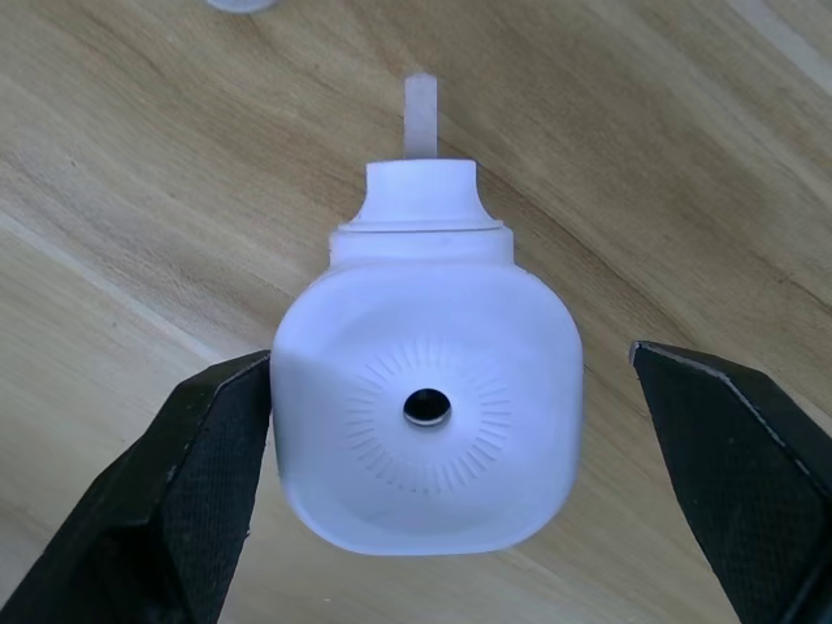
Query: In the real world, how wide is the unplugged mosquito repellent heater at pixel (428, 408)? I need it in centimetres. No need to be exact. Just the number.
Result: 5
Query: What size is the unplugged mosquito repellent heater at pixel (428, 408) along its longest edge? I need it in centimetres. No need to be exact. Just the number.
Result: 10
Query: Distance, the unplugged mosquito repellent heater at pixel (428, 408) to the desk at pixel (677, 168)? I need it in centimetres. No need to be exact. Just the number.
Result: 8
